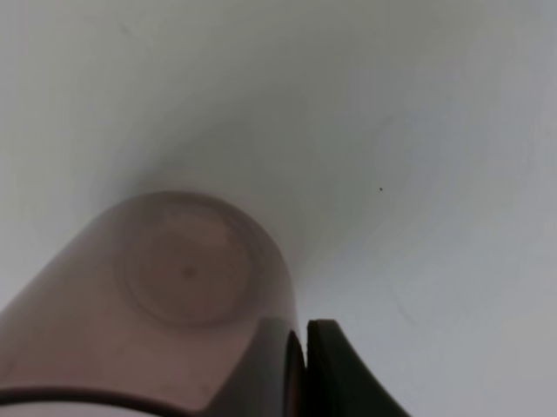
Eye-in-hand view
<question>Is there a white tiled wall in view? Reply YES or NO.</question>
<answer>NO</answer>
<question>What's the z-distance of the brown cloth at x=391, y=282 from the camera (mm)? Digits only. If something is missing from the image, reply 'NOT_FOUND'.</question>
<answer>NOT_FOUND</answer>
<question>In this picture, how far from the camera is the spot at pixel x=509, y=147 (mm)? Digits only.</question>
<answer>141</answer>
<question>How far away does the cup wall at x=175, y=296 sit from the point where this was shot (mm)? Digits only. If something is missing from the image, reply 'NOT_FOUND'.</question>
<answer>168</answer>
